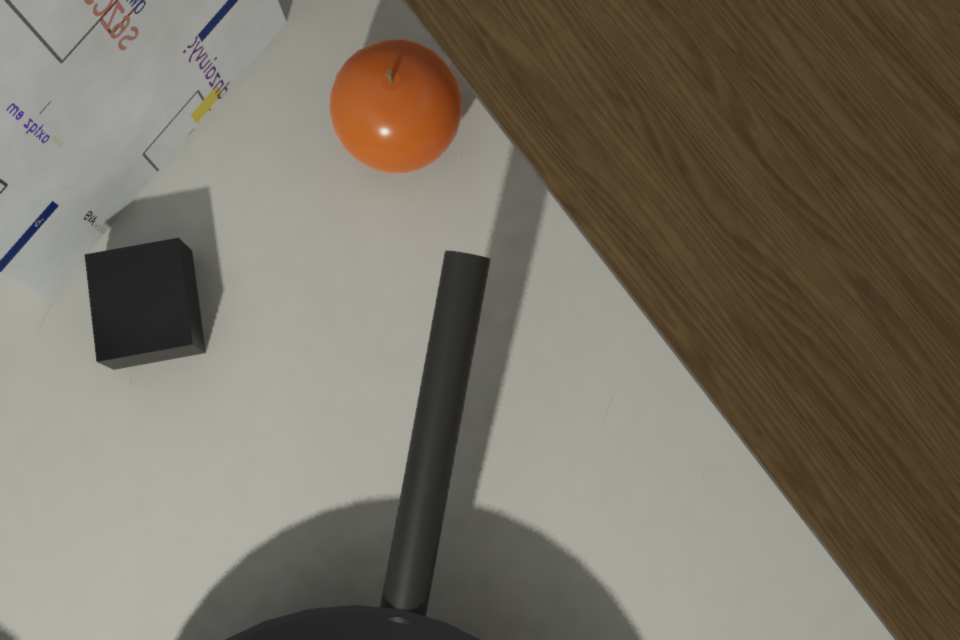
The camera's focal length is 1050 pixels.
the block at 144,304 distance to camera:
53.0 cm
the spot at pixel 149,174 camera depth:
56.4 cm
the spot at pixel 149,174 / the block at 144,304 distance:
7.9 cm
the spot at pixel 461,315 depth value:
48.2 cm
